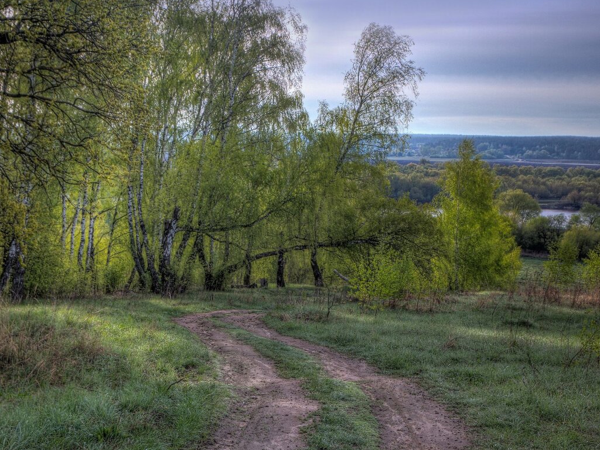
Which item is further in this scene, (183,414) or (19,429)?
(183,414)

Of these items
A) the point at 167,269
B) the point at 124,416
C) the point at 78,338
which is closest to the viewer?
the point at 124,416

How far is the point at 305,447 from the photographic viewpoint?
4.92m

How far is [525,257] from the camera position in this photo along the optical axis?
70.4 m

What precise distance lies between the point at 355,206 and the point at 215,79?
29.5 feet

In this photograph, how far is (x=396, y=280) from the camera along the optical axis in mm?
15750

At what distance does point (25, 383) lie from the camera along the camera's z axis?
556 cm

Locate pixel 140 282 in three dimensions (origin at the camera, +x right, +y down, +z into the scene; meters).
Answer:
(-6.93, 2.47, 17.72)

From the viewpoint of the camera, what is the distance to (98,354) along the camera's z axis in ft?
22.3

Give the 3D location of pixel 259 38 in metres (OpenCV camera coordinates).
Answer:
(-1.84, -8.49, 18.84)

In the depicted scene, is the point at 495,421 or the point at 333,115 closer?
the point at 495,421

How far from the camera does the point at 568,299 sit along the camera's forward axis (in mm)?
18753

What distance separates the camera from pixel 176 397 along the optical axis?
5774mm

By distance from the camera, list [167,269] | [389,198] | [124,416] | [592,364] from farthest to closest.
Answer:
[389,198] → [167,269] → [592,364] → [124,416]

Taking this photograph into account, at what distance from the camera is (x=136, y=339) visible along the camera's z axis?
826cm

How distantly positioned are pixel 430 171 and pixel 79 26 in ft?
244

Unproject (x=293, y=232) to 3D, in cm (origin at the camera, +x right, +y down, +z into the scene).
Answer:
(-32, 36, 2067)

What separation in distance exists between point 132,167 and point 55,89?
9.45ft

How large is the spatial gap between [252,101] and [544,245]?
65.0 meters

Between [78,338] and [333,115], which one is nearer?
[78,338]

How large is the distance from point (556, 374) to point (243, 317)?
866 cm

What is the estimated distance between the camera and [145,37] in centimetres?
815

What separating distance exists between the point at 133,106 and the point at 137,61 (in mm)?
864
